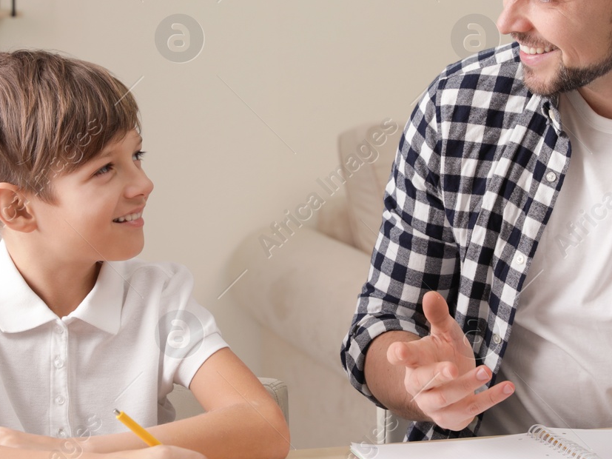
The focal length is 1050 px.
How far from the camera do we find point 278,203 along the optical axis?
2.63m

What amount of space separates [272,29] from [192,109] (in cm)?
28

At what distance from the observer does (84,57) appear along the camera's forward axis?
247 centimetres

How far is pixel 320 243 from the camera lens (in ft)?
7.90

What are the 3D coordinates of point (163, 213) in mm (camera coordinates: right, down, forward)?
(-349, -40, 2581)

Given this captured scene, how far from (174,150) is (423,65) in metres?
0.68

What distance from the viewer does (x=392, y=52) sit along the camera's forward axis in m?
2.65

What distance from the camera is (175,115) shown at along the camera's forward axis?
2.54 m

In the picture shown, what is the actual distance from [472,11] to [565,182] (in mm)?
1400

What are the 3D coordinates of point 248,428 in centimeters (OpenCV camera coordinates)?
(-6, 20, 105)

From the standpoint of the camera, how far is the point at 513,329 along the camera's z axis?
1.37 meters

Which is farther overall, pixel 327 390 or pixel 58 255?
pixel 327 390

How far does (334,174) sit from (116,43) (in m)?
0.63

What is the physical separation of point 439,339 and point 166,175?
5.07 ft

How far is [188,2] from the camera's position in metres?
2.50

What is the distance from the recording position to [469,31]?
266 cm

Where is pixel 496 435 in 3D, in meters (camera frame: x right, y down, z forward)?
(0.22, 0.24, 1.23)

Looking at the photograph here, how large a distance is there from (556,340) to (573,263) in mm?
101

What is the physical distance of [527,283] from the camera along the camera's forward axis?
1.36 meters

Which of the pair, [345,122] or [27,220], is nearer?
[27,220]

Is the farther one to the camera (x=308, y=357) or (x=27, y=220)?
(x=308, y=357)
